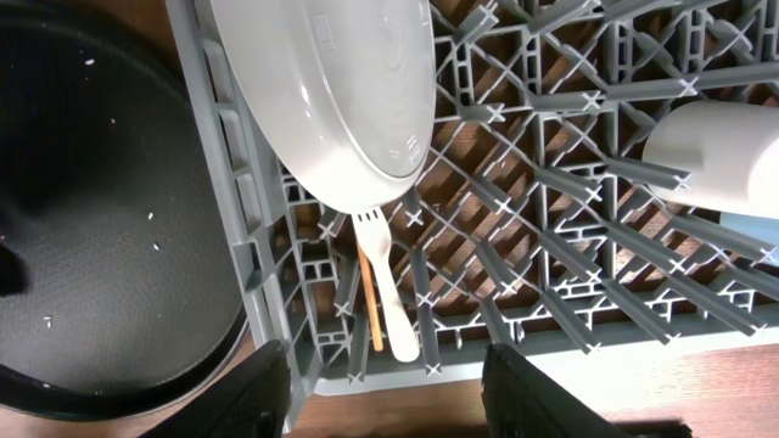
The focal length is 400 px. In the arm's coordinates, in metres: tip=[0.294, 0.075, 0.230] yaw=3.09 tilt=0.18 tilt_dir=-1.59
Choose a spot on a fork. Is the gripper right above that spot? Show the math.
Fork: pixel (371, 229)
Spot straight below the gripper: (389, 193)
Gap right in the picture: about -0.013 m
Gap up in the picture: about -0.023 m
Picture right, in the arm's axes = (cos(yaw), sin(yaw)) = (cos(3.09), sin(3.09)) = (-0.999, 0.052)
Picture up, in the arm's axes = (-sin(yaw), cos(yaw)) = (-0.052, -0.999)
Move = gap right * picture right + gap up * picture up = -0.013 * (-0.999, 0.052) + (-0.023) * (-0.052, -0.999) = (0.014, 0.022) m
Goal = tip + move = (0.294, 0.075) + (0.014, 0.022) = (0.308, 0.097) m
Distance to move = sqrt(0.014^2 + 0.022^2) = 0.026 m
Lined up (within 0.02 m)? 0.026 >= 0.02, so no
